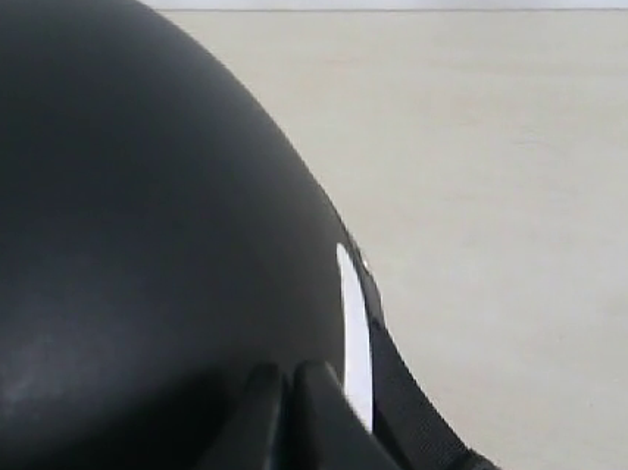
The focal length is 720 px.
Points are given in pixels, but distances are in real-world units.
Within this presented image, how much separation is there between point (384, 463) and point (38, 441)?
4.2cm

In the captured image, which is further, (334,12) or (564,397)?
(334,12)

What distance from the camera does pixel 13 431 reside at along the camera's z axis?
8.7 centimetres

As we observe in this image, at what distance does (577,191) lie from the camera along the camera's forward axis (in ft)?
1.567

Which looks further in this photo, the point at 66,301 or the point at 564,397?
the point at 564,397

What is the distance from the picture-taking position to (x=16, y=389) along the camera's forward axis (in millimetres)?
87

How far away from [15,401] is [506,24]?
54.9 centimetres

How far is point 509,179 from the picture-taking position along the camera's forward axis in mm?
502

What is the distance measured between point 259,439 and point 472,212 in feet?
1.408

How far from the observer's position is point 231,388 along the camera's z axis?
0.359 ft

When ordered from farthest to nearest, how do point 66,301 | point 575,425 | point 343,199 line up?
point 343,199 > point 575,425 > point 66,301

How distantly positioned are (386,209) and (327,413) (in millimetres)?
440

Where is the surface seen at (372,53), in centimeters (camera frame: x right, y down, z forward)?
(5.0, -15.4, 61.6)

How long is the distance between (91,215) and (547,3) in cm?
54.3

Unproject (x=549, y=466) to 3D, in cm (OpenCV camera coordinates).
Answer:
(12.8, 12.7, 40.7)

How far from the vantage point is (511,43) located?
56.0cm

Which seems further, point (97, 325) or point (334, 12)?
point (334, 12)

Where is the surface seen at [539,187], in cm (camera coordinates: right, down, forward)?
(15.0, -3.2, 49.1)

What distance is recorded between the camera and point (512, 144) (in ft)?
1.692

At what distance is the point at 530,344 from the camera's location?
44.3 cm

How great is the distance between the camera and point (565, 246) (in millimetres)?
463

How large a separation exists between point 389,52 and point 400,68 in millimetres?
24

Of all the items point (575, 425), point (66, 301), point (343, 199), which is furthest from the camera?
point (343, 199)
